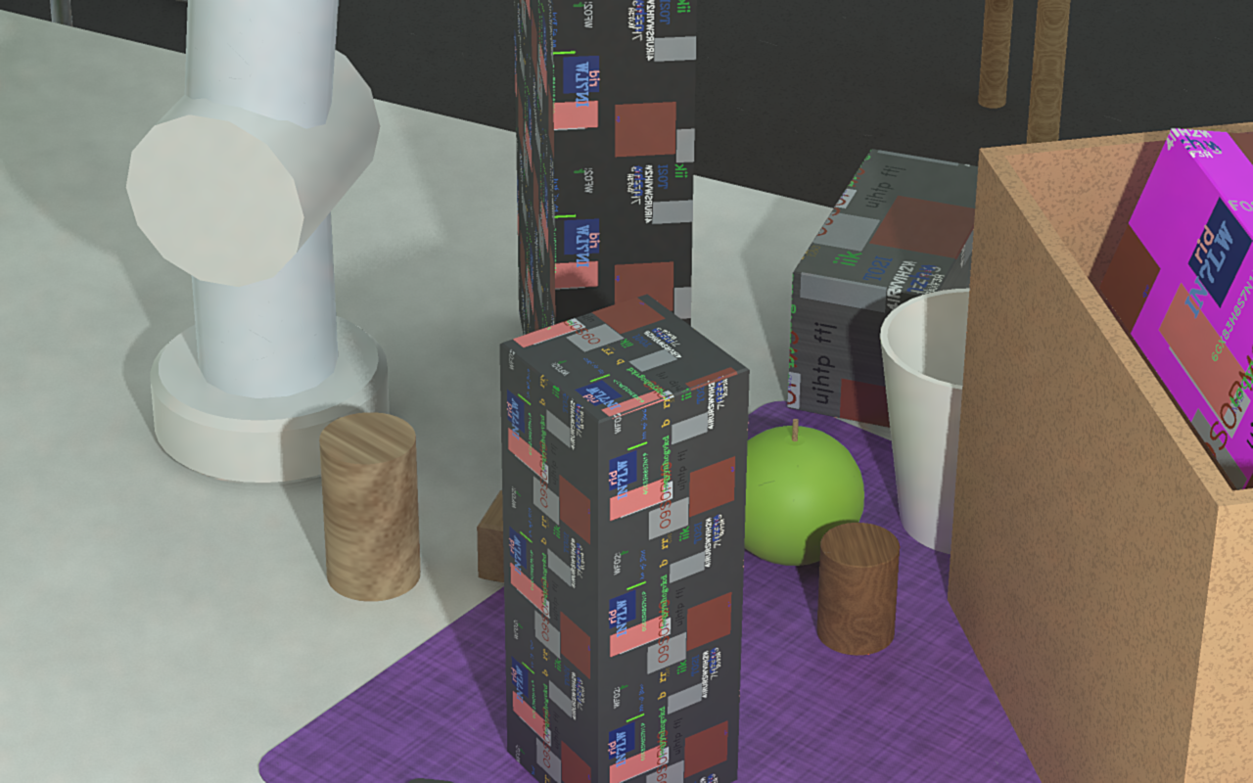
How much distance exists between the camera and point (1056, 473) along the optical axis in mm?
1208

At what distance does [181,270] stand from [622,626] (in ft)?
1.666

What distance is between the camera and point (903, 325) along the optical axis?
4.607 feet

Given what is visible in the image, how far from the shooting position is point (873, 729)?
4.261ft

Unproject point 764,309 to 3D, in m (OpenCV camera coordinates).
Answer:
(0.069, -0.041, 1.589)

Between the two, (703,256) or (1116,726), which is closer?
(1116,726)

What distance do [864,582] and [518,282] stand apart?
0.325 metres

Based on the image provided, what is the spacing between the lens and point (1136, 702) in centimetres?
114.6

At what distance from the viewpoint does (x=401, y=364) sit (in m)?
1.543

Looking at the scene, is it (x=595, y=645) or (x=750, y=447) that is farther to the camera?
(x=750, y=447)

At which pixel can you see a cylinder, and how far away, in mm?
(370, 506), 1349 mm

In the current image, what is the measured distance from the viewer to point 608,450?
1.145 meters

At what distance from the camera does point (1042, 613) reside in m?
1.245

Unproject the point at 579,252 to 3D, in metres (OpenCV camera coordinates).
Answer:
(-0.020, -0.059, 1.351)

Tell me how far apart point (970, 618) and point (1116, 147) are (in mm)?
215

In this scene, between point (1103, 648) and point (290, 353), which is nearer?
point (1103, 648)

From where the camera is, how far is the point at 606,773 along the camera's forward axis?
1.223m

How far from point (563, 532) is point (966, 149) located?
2.033m
